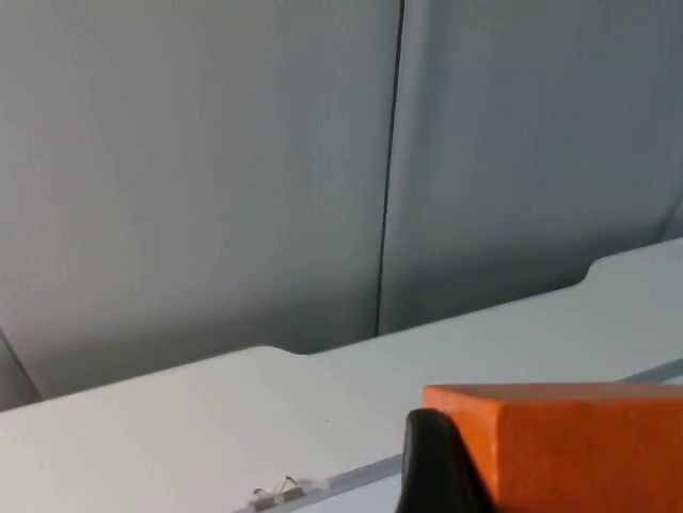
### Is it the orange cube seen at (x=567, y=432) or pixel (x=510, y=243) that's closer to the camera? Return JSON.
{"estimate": "orange cube seen at (x=567, y=432)"}

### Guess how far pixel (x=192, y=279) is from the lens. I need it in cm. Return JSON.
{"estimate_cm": 68}

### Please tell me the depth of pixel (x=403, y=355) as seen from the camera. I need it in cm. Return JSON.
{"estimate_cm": 71}

